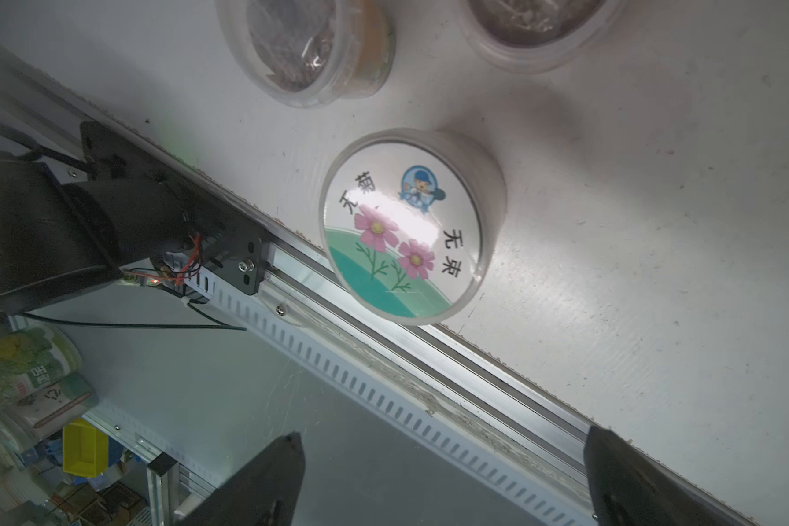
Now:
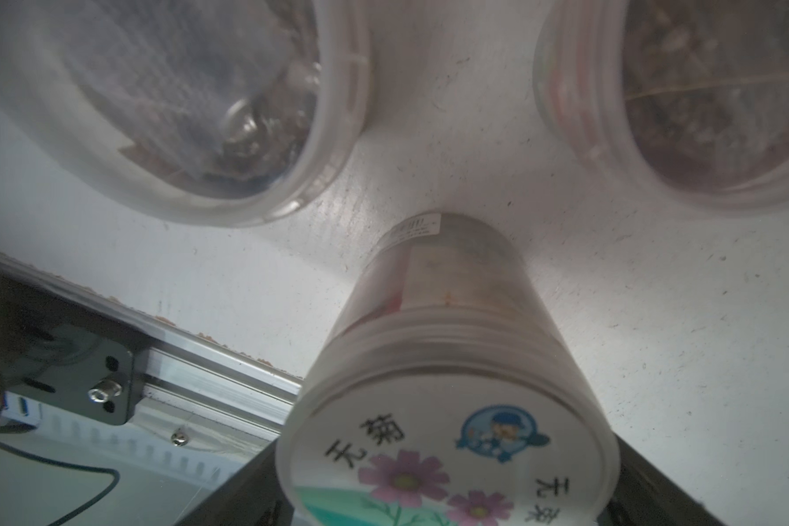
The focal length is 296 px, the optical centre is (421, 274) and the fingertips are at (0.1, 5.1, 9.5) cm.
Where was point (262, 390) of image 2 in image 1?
[329, 277]
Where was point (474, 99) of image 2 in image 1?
[452, 46]
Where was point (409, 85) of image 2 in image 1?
[413, 44]
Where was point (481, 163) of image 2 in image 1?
[460, 90]
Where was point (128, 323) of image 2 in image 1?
[261, 223]
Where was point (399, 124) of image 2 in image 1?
[407, 71]
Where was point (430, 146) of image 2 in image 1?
[427, 83]
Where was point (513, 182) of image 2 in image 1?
[483, 101]
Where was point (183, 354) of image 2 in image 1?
[287, 248]
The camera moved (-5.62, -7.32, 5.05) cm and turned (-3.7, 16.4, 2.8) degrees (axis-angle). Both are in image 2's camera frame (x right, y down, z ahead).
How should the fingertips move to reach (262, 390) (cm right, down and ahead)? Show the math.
Match in image 1: (329, 277)
Lens distortion: small
Corrected for the turn = (329, 277) rotated by (3.7, -16.4, -2.8) degrees = (224, 264)
Shift in y = 264 - 390 = -126 px
Pixels from centre = 264 - 274 = -10 px
Depth = (focal length * move down - pixels from centre * move ahead) / shift = (296 * (-7.32) - (-10) * 5.05) / (-126) = (-2166.72 - (-50.5)) / (-126) = -2116.22 / (-126) = 16.8 cm
Right of the camera: about -9.1 cm
Down from the camera: about 6.1 cm
From the fingertips = (right, down, depth) - fingertips = (-9.1, 6.1, 16.8) - (0.1, 5.1, 9.5) = (-9.2, 1.0, 7.3) cm
Between the fingers? no
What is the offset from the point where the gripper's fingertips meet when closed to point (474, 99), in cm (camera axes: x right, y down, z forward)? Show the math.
Match in image 1: (452, 46)
Lens distortion: small
Corrected for the turn = (452, 46) rotated by (3.7, -16.4, -2.8) degrees = (353, 10)
Shift in x = 353 - 474 = -121 px
Pixels from centre = 353 - 421 = -68 px
Depth = (focal length * move right - pixels from centre * move ahead) / shift = (296 * (-5.62) - (-68) * 5.05) / (-121) = (-1663.52 - (-343.4)) / (-121) = -1320.12 / (-121) = 10.9 cm
Right of the camera: about 2.0 cm
Down from the camera: about -6.1 cm
From the fingertips = (right, down, depth) - fingertips = (2.0, -6.1, 10.9) - (0.1, 5.1, 9.5) = (1.9, -11.2, 1.4) cm
Between the fingers? no
